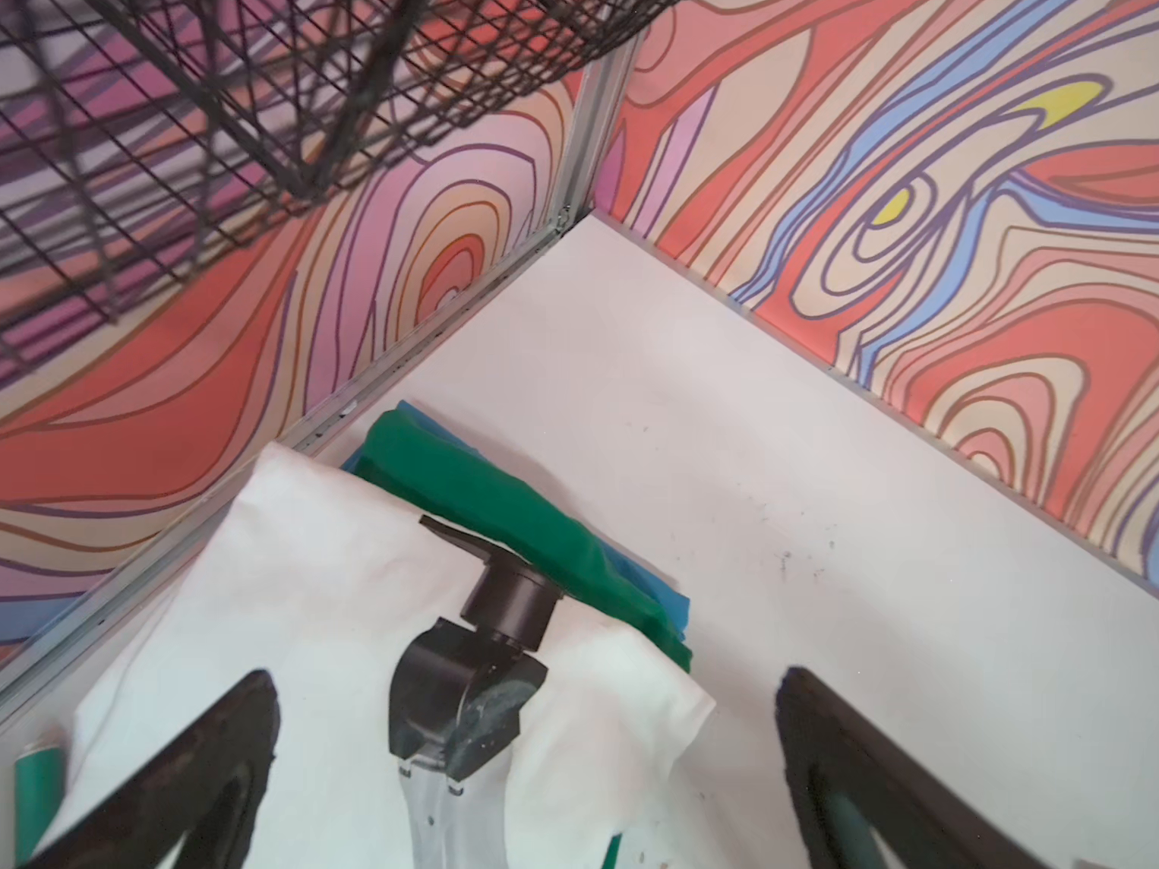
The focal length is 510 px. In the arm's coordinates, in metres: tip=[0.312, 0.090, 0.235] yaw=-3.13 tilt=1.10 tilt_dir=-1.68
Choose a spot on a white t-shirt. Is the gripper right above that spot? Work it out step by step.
White t-shirt: at (298, 595)
Going straight down, the gripper lands at: (441, 758)
Error right in the image ≈ -0.069 m
Error up in the image ≈ 0.059 m
Image right, in the arm's axes = (cos(yaw), sin(yaw)) = (cos(-3.13), sin(-3.13)) = (-1.000, -0.012)
Image up, in the arm's axes = (-sin(yaw), cos(yaw)) = (0.012, -1.000)
Move = error right * image right + error up * image up = -0.069 * (-1.000, -0.012) + 0.059 * (0.012, -1.000) = (0.070, -0.058) m
Goal = tip + move = (0.312, 0.090) + (0.070, -0.058) = (0.382, 0.032) m
Length of the move = sqrt(0.070^2 + (-0.058)^2) = 0.091 m
Lined up (within 0.02 m)? 0.091 >= 0.02, so no
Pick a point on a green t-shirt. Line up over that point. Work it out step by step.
Green t-shirt: at (487, 502)
Going straight down, the gripper lands at: (441, 758)
Error right in the image ≈ 0.018 m
Error up in the image ≈ 0.117 m
Image right, in the arm's axes = (cos(yaw), sin(yaw)) = (cos(-3.13), sin(-3.13)) = (-1.000, -0.012)
Image up, in the arm's axes = (-sin(yaw), cos(yaw)) = (0.012, -1.000)
Move = error right * image right + error up * image up = 0.018 * (-1.000, -0.012) + 0.117 * (0.012, -1.000) = (-0.017, -0.117) m
Goal = tip + move = (0.312, 0.090) + (-0.017, -0.117) = (0.295, -0.027) m
Length of the move = sqrt((-0.017)^2 + (-0.117)^2) = 0.118 m
Already lined up (within 0.02 m)? 0.118 >= 0.02, so no
